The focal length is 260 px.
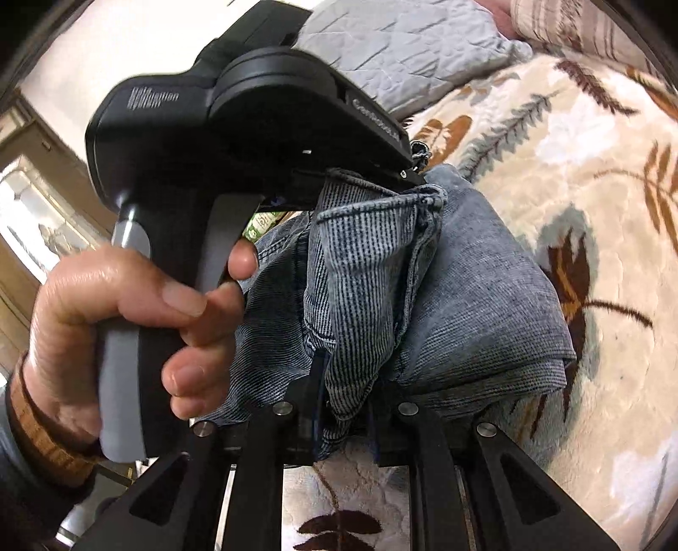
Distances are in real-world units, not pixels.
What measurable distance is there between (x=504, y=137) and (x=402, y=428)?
0.27 m

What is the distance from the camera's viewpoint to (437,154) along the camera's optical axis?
255 millimetres

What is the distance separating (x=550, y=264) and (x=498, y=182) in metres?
0.10

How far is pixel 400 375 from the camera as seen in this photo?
3.96 inches

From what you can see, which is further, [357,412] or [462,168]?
[462,168]

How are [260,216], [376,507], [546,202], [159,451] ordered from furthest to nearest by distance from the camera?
1. [260,216]
2. [546,202]
3. [376,507]
4. [159,451]

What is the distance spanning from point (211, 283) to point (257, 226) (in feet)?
1.61

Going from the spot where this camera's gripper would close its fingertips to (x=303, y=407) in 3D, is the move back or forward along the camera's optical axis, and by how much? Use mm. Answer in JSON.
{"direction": "back", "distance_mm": 49}

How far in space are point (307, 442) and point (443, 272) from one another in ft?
0.29

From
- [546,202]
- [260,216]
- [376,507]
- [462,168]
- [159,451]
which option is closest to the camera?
[159,451]

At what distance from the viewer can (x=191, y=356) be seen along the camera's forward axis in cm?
6.8

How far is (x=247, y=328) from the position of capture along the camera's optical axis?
0.456 feet

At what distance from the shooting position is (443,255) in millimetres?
115

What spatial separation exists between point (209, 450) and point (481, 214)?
151mm

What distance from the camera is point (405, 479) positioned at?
93mm

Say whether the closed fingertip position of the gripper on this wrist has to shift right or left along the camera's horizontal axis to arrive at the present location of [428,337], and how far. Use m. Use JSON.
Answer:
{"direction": "right", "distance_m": 0.033}

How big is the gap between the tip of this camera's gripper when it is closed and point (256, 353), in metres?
0.05

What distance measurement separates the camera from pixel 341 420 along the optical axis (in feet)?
0.31

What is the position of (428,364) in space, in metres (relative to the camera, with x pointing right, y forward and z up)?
(0.032, 0.094, -0.028)

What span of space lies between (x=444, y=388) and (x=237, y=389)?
0.349ft

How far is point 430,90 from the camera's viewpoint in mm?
335

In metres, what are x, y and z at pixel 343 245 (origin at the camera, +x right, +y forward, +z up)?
(0.000, 0.077, 0.014)

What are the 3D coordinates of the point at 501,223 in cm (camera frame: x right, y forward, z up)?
(7.9, 11.1, 3.4)

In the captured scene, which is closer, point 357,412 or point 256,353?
point 357,412

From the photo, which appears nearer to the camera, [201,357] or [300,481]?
[201,357]

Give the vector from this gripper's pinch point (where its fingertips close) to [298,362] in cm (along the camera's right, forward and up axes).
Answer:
(-2.5, 0.0, 0.0)

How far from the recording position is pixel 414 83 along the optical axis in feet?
1.07
